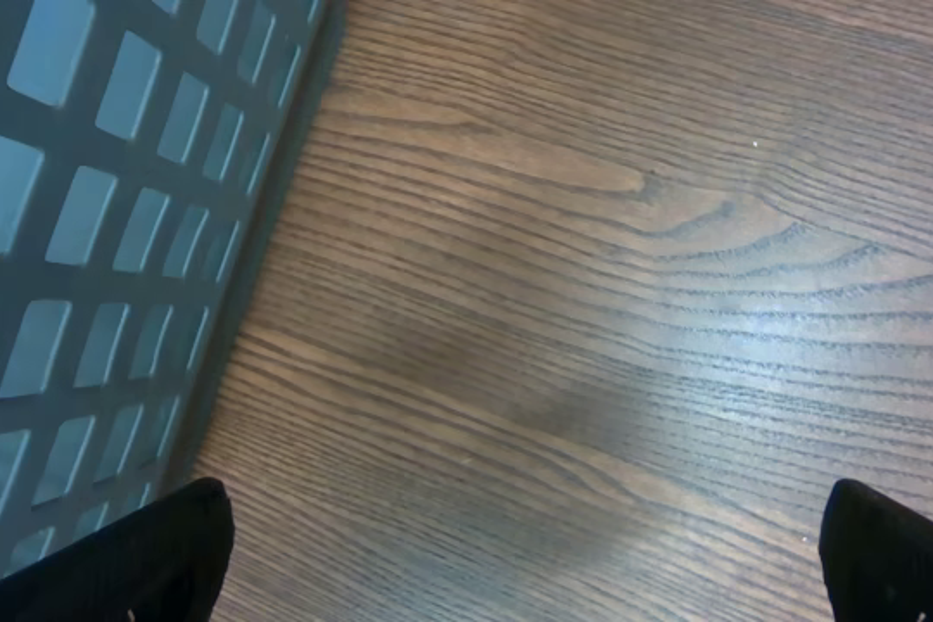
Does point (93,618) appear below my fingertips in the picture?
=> yes
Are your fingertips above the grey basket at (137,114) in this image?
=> no
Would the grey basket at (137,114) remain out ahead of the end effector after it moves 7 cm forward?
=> yes
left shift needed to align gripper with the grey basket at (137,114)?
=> yes
